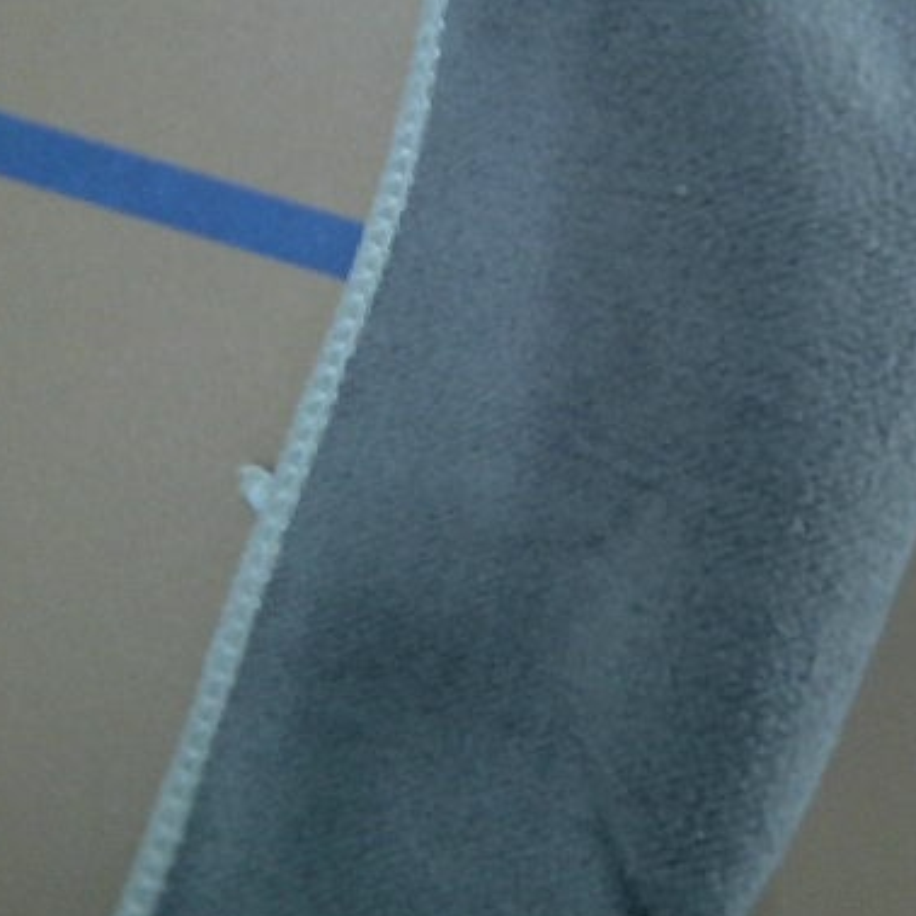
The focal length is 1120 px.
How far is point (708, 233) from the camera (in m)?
0.17
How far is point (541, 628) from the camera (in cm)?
17.2
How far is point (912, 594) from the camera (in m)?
0.19
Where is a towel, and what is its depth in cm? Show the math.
Position in the image: (737, 124)
Endpoints: (328, 345), (913, 542)
Size in the image = sqrt((913 - 328)**2 + (542 - 345)**2) = 617 px
True size ~ 9.8 cm
Distance from the camera = focal length * true size / size in the image = 1120 * 9.8 / 617 = 17.8 cm
